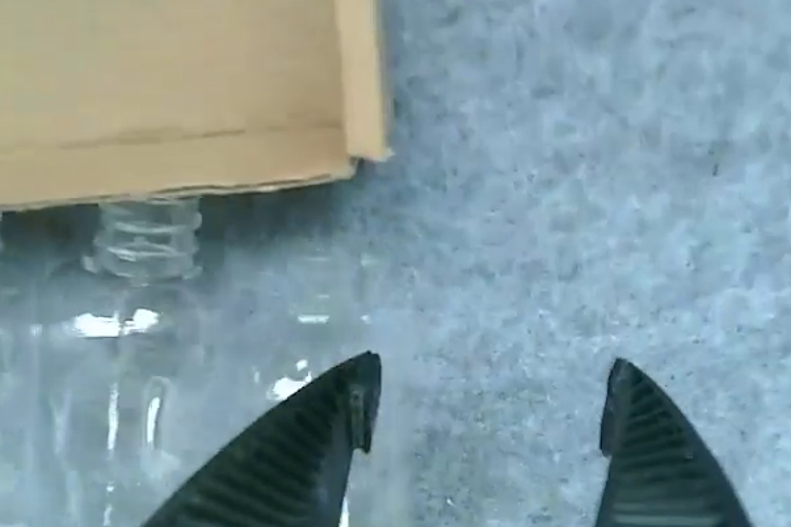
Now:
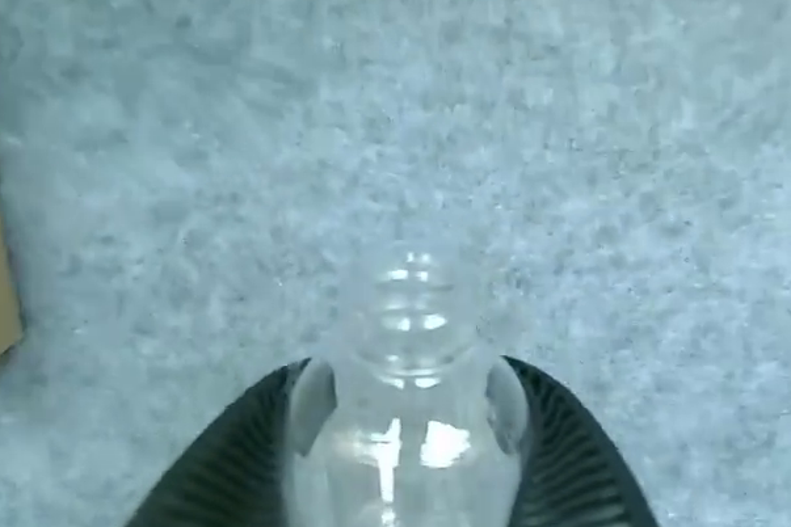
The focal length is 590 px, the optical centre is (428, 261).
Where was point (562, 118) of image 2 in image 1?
out of view
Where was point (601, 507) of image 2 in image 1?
on the gripper
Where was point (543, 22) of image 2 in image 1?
out of view
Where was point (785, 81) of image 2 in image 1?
out of view
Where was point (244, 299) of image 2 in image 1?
[691, 9]
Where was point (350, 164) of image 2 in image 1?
out of view
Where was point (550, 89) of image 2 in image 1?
out of view
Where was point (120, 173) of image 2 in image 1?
out of view
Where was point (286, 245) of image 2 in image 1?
out of view
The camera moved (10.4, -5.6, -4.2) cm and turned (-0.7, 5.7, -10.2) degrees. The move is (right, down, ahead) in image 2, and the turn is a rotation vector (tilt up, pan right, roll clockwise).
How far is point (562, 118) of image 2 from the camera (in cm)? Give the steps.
In image 1: out of view, so can't triangulate
Estimated depth: about 14.9 cm
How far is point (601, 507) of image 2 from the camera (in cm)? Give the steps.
In image 1: it moves with the camera, so can't triangulate
Estimated depth: about 8.3 cm
